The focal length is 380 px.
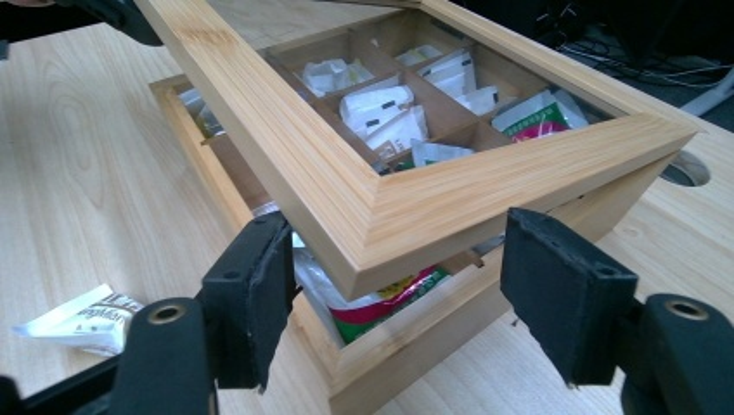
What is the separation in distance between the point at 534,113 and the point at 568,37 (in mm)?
1937

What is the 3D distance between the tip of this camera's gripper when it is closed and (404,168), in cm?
8.9

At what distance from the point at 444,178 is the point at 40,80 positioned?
17.94 inches

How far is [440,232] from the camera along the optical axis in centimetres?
9.3

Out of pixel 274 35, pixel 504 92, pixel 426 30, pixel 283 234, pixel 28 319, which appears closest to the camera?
pixel 283 234

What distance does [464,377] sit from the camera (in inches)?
7.81

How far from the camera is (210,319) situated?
0.067 meters

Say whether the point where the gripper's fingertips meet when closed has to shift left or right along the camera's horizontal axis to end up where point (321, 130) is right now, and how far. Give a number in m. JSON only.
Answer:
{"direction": "left", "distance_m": 0.023}

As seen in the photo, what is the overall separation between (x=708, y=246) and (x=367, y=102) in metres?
0.252

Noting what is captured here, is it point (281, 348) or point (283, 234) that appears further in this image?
point (281, 348)

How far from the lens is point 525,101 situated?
0.759 ft

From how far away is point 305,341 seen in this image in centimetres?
13.7

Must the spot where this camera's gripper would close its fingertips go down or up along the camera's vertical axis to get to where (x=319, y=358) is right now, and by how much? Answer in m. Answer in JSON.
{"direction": "down", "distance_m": 0.045}

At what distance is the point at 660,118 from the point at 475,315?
0.153 m

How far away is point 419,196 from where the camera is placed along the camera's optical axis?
0.333 feet

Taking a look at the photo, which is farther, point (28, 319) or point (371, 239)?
point (28, 319)

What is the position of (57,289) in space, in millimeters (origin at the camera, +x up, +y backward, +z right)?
(-50, -229, -189)

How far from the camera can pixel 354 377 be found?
128mm

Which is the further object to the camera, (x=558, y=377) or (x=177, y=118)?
(x=177, y=118)

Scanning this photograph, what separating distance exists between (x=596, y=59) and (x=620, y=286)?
204.4 centimetres

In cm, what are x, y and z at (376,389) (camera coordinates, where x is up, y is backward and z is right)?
(-7.5, -15.5, 0.5)

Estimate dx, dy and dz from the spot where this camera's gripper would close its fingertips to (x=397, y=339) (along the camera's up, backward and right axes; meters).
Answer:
(-0.040, -0.024, 0.003)

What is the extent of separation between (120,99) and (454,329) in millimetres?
370

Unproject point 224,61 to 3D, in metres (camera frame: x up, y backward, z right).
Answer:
(0.060, -0.152, -0.057)

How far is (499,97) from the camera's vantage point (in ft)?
0.927

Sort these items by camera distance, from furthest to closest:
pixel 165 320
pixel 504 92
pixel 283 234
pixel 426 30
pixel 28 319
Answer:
pixel 426 30
pixel 504 92
pixel 28 319
pixel 283 234
pixel 165 320

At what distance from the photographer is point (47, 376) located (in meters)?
0.196
